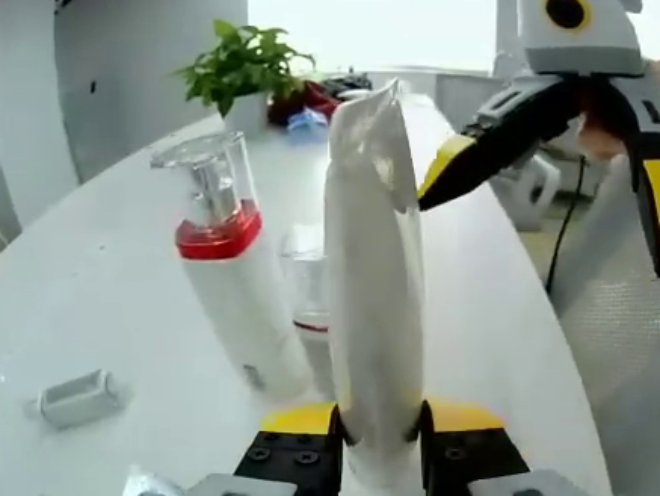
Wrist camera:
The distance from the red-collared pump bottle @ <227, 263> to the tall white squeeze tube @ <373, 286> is 0.083 m.
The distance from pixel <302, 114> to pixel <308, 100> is 0.186 m.
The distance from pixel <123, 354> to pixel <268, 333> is 0.186 m.
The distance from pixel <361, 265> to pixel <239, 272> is 0.082 m.
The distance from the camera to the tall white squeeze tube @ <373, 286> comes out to 0.074 m.
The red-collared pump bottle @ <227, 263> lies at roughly 0.136 m from the camera.
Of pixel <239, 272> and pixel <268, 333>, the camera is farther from pixel <268, 333>.
